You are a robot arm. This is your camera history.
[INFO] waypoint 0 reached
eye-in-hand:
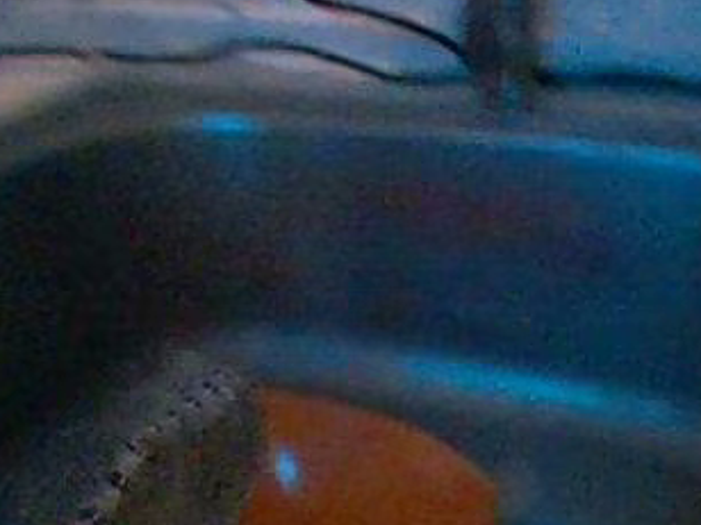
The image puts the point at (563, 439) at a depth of 53.4 centimetres.
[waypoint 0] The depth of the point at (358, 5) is 60.6 centimetres.
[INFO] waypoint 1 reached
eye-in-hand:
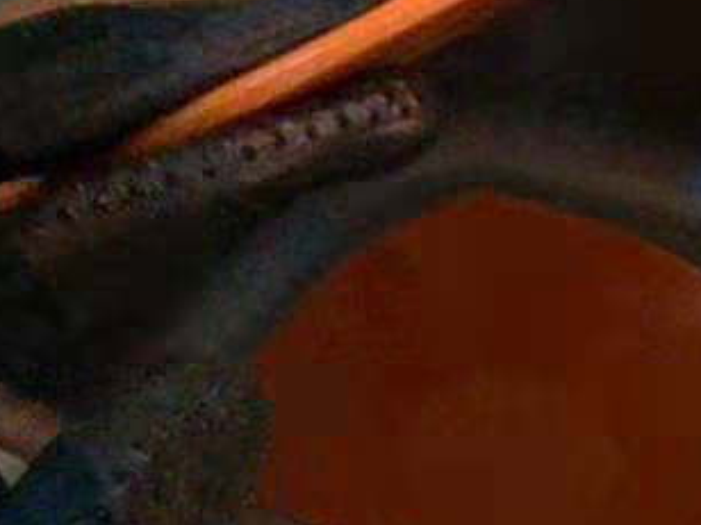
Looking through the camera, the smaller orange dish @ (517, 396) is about 35.4 centimetres away.
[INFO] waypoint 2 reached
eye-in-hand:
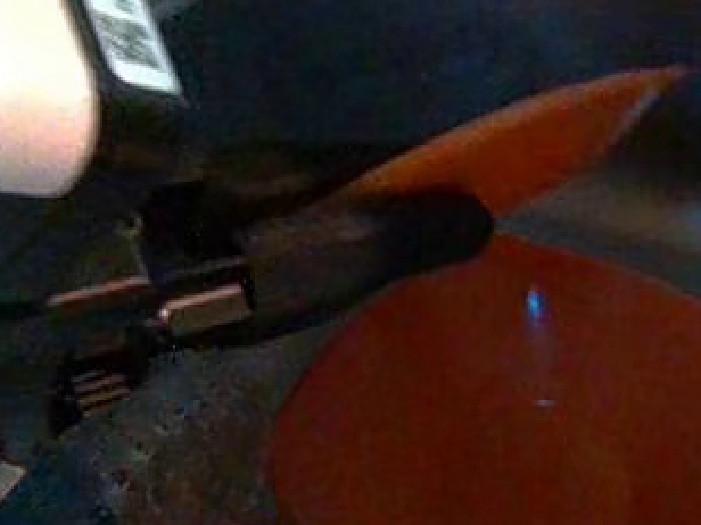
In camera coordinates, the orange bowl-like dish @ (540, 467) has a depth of 38.1 centimetres.
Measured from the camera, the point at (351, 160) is 16.6 centimetres away.
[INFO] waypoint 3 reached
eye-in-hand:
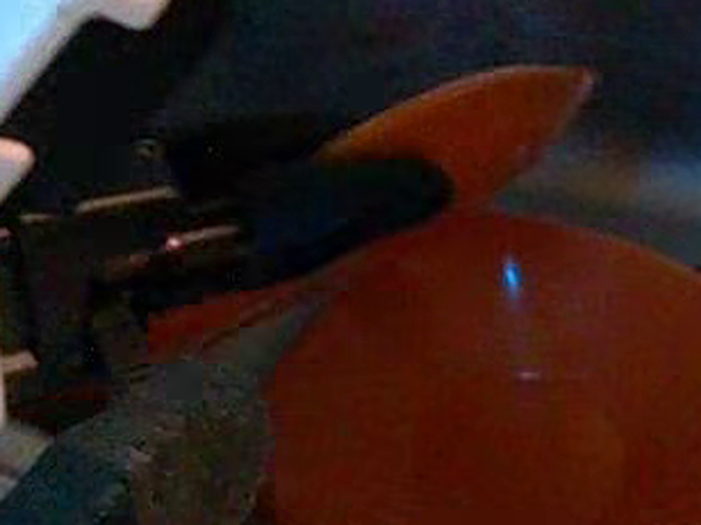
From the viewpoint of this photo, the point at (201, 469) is 8.6 centimetres away.
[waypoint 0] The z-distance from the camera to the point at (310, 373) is 59.1 centimetres.
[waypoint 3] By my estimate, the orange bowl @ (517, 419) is 38.5 centimetres from the camera.
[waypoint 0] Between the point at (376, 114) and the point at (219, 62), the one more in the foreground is the point at (376, 114).
